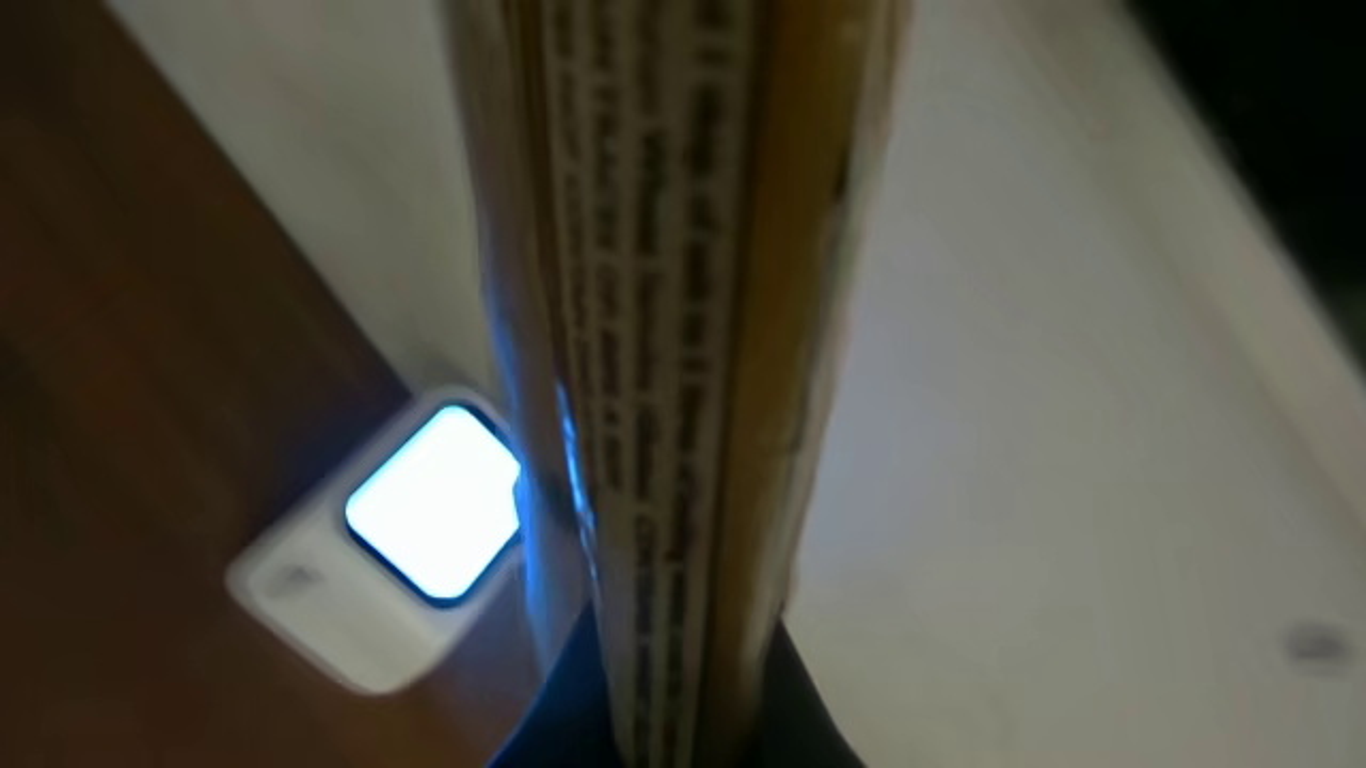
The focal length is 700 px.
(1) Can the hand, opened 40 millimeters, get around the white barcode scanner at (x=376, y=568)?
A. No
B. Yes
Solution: A
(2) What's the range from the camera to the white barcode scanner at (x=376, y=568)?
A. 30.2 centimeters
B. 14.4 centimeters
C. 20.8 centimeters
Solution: A
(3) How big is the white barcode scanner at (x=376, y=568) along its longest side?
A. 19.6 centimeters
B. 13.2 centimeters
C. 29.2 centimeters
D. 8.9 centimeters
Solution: B
